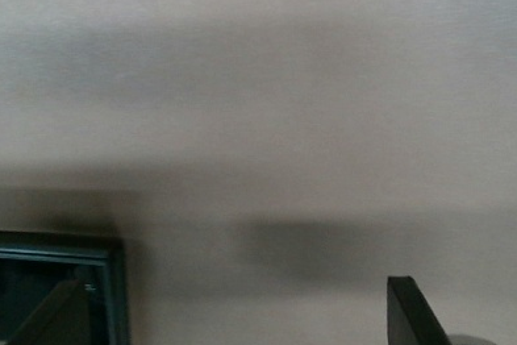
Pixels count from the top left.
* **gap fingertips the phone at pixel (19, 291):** 0.103 m
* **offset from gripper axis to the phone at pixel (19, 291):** 0.092 m left; 0.022 m down
